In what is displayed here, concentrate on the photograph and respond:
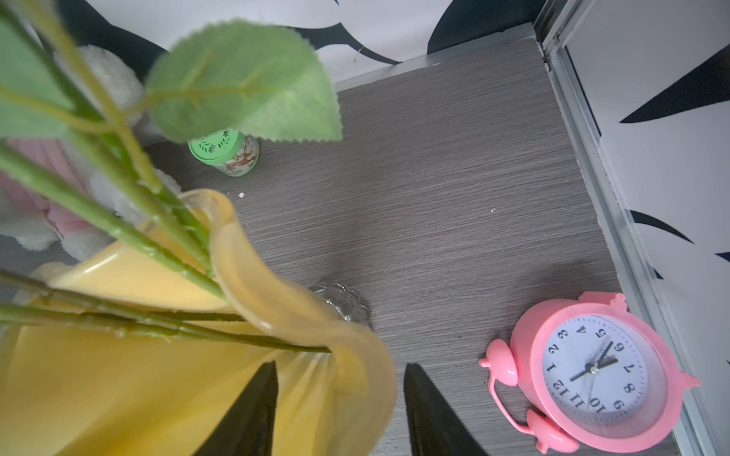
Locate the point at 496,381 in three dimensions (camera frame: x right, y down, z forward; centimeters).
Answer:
(14.3, 13.8, 24.9)

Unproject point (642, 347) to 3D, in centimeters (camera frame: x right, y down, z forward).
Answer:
(23.3, 8.7, 20.4)

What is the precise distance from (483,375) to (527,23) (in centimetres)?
39.5

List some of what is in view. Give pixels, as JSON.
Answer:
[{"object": "yellow fluted vase", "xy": [118, 395]}]

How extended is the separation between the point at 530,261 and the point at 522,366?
0.10 m

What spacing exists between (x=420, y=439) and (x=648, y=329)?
9.94 inches

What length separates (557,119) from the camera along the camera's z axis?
11.38 inches

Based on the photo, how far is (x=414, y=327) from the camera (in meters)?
0.27

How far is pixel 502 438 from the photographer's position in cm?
23.9

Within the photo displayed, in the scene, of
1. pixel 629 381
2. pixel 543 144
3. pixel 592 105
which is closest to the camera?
pixel 629 381

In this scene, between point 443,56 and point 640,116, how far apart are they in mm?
216

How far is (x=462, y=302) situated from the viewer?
26.9 cm

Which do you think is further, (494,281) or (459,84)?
(459,84)

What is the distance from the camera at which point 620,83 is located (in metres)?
0.28

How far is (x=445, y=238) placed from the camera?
0.28 meters

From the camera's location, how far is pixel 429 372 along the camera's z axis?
0.26 metres

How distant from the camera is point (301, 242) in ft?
1.04

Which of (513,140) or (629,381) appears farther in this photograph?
(513,140)
